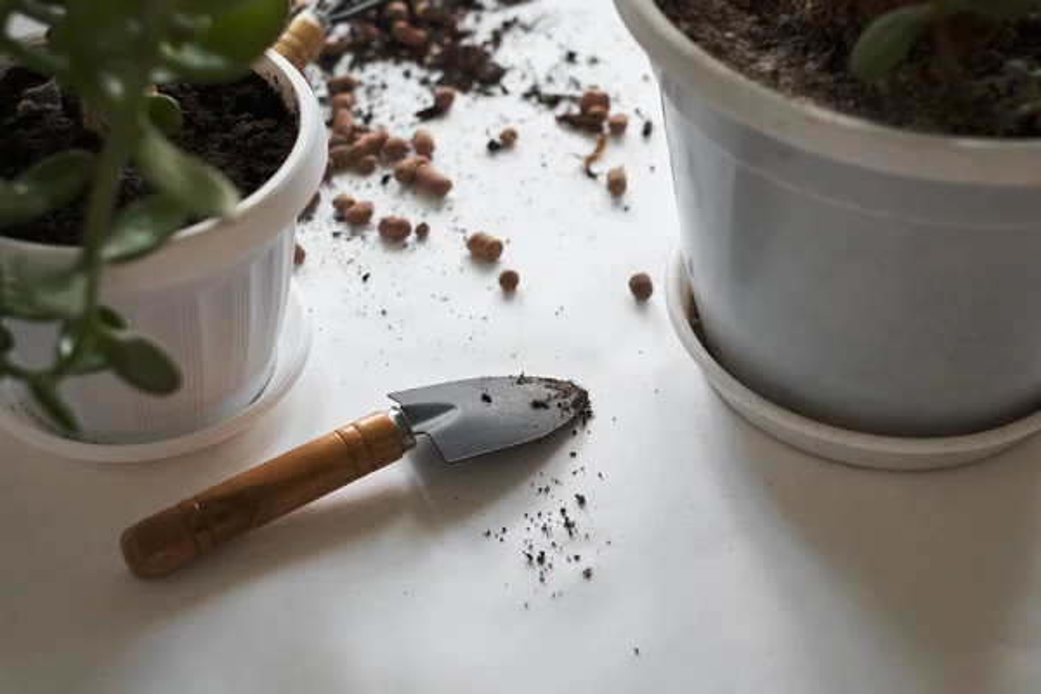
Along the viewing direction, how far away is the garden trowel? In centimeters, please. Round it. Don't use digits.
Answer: sixty-nine centimetres
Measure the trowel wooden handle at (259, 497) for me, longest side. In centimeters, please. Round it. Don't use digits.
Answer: twelve centimetres
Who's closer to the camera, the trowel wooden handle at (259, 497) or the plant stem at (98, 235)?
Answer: the plant stem
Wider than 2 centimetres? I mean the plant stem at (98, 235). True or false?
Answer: false
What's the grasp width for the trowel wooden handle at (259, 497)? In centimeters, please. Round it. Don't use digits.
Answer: two centimetres
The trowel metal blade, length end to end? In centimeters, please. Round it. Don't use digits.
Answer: eight centimetres
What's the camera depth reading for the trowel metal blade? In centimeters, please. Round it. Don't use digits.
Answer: seventy-two centimetres
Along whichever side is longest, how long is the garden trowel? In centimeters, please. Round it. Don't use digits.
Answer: nineteen centimetres
